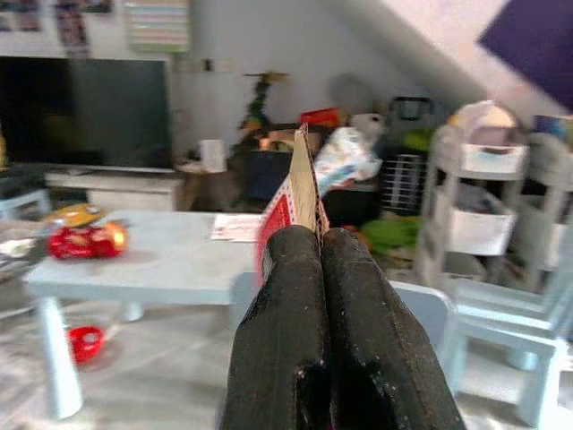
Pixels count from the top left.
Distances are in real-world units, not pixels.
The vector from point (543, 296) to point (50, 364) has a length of 1477 millimetres.
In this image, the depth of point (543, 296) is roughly 1160 millimetres.
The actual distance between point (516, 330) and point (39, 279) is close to 1282 millimetres.
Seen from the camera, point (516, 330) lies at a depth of 1025 millimetres.
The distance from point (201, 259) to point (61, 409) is 590 millimetres.
